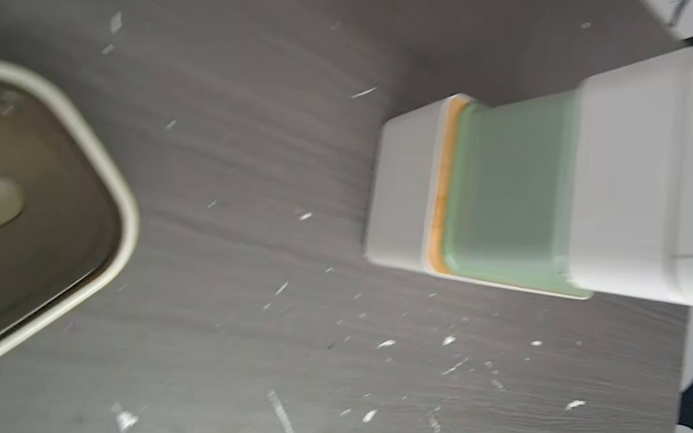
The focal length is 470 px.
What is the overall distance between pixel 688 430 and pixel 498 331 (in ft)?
1.776

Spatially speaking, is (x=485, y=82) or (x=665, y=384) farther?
(x=665, y=384)

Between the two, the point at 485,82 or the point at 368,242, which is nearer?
the point at 368,242

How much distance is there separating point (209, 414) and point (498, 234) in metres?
0.241

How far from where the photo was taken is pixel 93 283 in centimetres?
25.9

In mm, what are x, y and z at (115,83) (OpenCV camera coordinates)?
(-148, -82, 331)

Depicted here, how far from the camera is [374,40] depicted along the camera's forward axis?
42.2 centimetres

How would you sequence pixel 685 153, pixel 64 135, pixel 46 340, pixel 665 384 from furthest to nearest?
pixel 665 384 > pixel 46 340 > pixel 64 135 > pixel 685 153

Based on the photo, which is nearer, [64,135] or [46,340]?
[64,135]

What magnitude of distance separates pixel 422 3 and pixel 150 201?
296mm

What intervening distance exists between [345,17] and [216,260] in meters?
0.219

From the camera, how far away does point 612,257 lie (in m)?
0.228

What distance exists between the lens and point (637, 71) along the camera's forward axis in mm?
236

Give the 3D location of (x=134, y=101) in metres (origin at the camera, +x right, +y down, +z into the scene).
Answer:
(-0.139, -0.072, 0.336)

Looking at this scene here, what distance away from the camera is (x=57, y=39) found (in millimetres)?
317

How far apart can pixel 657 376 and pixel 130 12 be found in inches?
30.27

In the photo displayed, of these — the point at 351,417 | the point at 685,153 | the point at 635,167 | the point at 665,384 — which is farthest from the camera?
the point at 665,384

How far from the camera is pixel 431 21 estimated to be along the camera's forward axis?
1.477 ft

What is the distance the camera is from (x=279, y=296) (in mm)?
379

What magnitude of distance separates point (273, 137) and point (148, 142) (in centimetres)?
8.8

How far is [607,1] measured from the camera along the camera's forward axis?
59.0 cm

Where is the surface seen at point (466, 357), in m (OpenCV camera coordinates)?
(0.127, 0.136, 0.468)

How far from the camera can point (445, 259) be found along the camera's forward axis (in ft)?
1.094
